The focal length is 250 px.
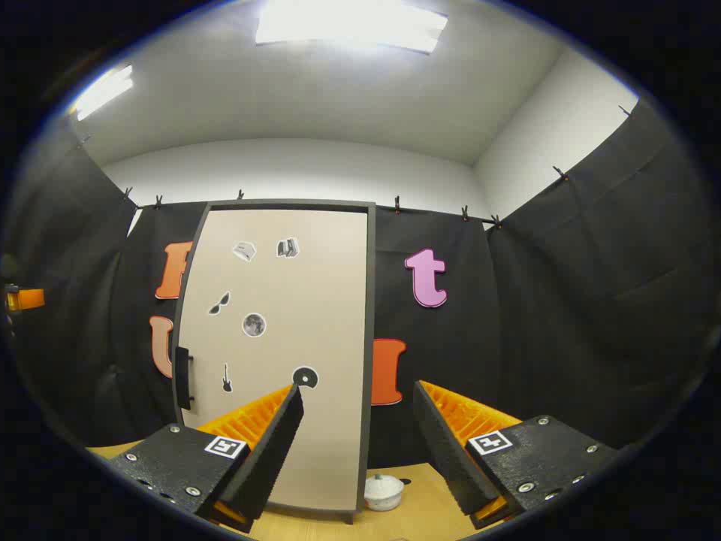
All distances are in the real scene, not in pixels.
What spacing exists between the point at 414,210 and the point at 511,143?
5.182 ft

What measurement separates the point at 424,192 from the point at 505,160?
955 millimetres

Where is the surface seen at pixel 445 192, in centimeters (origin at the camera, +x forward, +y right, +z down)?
(206.5, 80.9, -83.8)

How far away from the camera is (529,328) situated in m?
0.88

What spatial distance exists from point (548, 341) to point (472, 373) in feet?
1.28

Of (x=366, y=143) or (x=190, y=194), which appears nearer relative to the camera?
(x=190, y=194)

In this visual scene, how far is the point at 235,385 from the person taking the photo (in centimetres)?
34.3

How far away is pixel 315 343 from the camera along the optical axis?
0.40 meters

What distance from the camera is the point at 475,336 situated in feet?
3.26

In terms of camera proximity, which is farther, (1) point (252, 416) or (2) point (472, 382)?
(2) point (472, 382)

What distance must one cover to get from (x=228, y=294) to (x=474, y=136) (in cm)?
263.8

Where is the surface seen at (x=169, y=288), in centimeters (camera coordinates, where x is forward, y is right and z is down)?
(75.8, -78.9, 7.7)

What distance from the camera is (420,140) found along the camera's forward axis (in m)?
2.07

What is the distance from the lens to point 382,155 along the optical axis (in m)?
2.13

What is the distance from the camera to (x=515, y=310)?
982mm

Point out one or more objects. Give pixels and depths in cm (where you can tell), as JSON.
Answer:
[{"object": "small white lidded pot", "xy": [384, 493]}, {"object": "dark handle", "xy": [182, 378], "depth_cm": 32.6}]

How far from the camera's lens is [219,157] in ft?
5.55

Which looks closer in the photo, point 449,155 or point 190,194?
point 190,194
